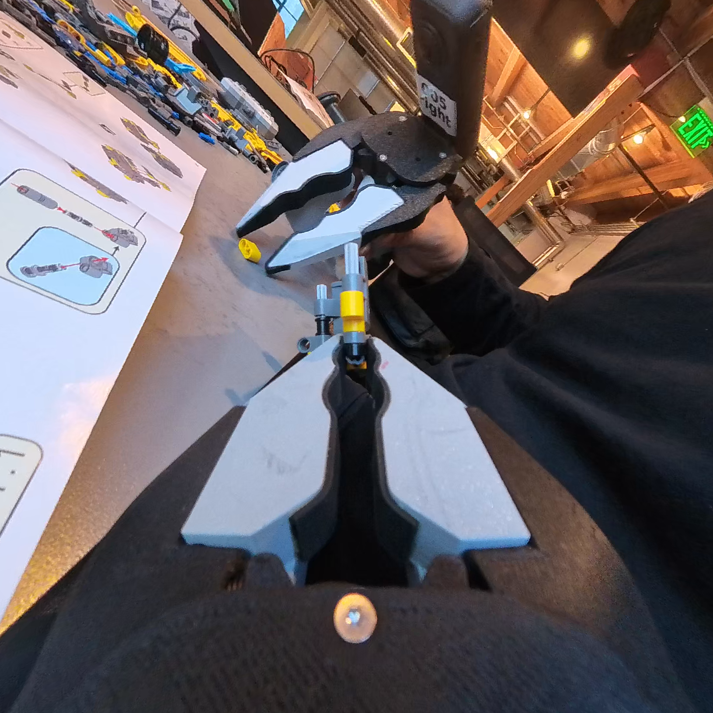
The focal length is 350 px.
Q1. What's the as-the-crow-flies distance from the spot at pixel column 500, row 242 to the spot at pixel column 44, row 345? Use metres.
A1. 1.614

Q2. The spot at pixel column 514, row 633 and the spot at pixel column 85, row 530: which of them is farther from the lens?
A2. spot at pixel column 85, row 530

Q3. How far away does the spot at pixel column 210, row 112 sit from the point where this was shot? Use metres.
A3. 0.426

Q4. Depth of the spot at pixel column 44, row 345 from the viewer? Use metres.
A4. 0.073

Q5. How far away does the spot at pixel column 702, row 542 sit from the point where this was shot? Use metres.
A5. 0.117

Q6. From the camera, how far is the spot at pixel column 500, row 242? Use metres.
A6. 1.472

